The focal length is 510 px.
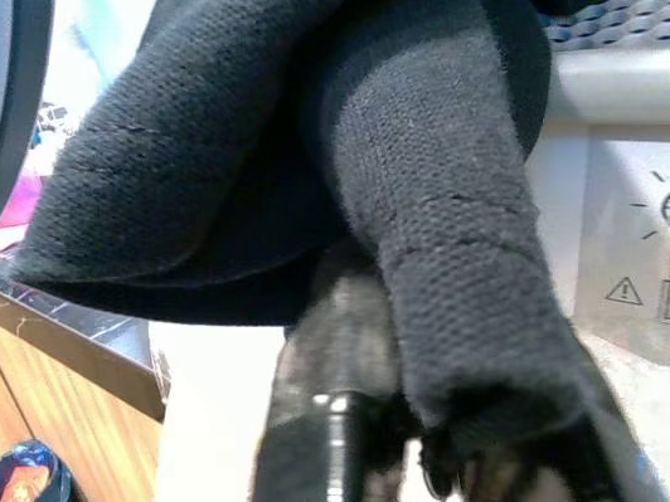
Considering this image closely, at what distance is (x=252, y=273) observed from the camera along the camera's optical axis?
0.078 m

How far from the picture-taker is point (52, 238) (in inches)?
2.27

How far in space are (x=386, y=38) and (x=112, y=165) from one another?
3.5 centimetres

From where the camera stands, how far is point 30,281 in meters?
0.059

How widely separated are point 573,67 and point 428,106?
62 mm

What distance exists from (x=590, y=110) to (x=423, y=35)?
0.209 ft

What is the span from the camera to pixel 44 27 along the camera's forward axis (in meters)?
0.168

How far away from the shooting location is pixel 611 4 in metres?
0.125

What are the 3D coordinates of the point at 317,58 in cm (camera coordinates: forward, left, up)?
(6.2, 0.2, 2.3)

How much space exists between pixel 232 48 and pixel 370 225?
0.083 feet

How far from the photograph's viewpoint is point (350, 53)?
0.061 metres

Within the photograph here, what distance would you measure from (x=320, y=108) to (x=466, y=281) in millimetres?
28

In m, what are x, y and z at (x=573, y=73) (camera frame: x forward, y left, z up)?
(0.101, -0.048, 0.036)

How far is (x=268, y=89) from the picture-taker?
0.061 m

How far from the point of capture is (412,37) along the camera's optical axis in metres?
0.060

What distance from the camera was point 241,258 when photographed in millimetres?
71

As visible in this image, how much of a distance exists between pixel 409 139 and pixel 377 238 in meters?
0.011

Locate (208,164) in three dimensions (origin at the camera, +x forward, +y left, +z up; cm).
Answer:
(5.9, 1.5, 1.0)
